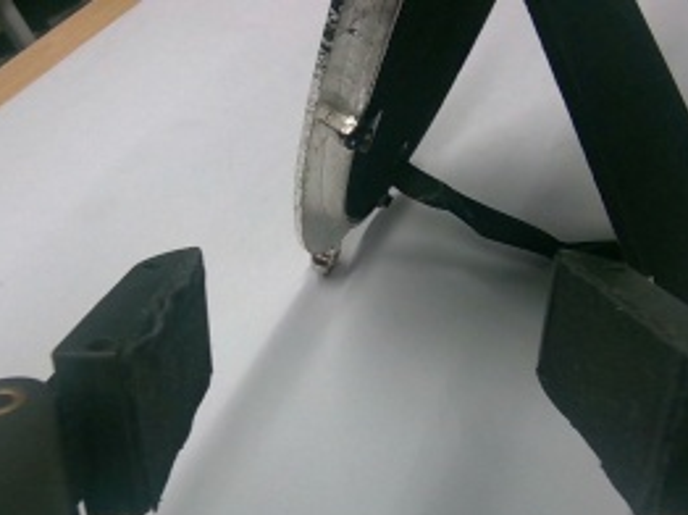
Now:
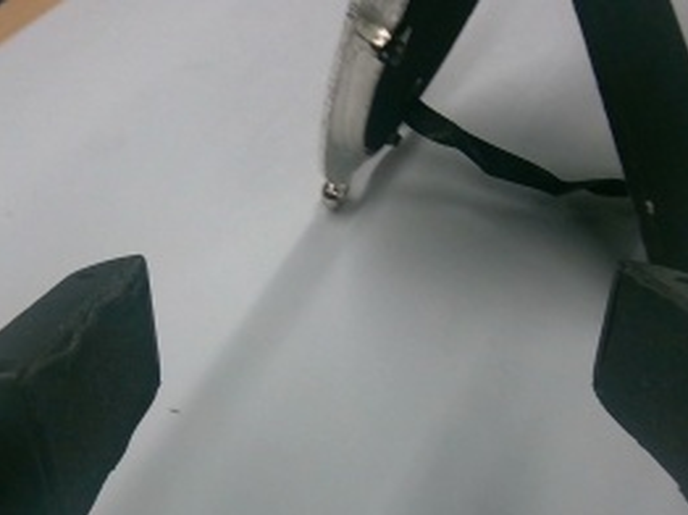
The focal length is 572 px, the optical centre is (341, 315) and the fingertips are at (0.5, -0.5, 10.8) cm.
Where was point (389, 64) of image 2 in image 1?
[358, 151]
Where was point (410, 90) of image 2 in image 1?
[397, 154]
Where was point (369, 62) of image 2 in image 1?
[338, 148]
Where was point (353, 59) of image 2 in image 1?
[321, 145]
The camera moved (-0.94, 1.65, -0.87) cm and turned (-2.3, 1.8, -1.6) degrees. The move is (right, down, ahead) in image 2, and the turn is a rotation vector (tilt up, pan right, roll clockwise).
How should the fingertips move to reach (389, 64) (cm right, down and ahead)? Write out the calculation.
Match in image 1: (358, 151)
Lens distortion: small
Without the rotation = (358, 151) rotated by (2.3, -1.8, 1.6) degrees = (345, 126)
Shift in y = 126 - 64 = 62 px
Pixels from centre = 126 - 315 = -189 px
Depth = (focal length · move down - pixels from centre · move ahead) / shift = (572 · 1.65 - (-189) · (-0.87)) / 62 = (943.8 - 164.43) / 62 = 779.37 / 62 = 12.6 cm
Right of the camera = (x - centre x) · depth / focal length = (389 - 341) · 12.6 / 572 = 1.1 cm
Down from the camera = (y - centre y) · depth / focal length = (64 - 315) · 12.6 / 572 = -5.5 cm
Offset = (right, down, depth) - fingertips = (1.1, -5.5, 12.6) - (0.5, -0.5, 10.8) = (0.6, -5.0, 1.8) cm
If I closed now, would that point be between the fingertips? no
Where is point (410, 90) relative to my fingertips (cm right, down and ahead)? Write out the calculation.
Match in image 1: (397, 154)
Lens distortion: small
Without the rotation = (397, 154) rotated by (2.3, -1.8, 1.6) degrees = (384, 131)
Shift in y = 131 - 90 = 41 px
Pixels from centre = 131 - 315 = -184 px
Depth = (focal length · move down - pixels from centre · move ahead) / shift = (572 · 1.65 - (-184) · (-0.87)) / 41 = (943.8 - 160.08) / 41 = 783.72 / 41 = 19.1 cm
Right of the camera = (x - centre x) · depth / focal length = (410 - 341) · 19.1 / 572 = 2.3 cm
Down from the camera = (y - centre y) · depth / focal length = (90 - 315) · 19.1 / 572 = -7.5 cm
Offset = (right, down, depth) - fingertips = (2.3, -7.5, 19.1) - (0.5, -0.5, 10.8) = (1.8, -7.0, 8.3) cm
If I closed now, would that point be between the fingertips? no
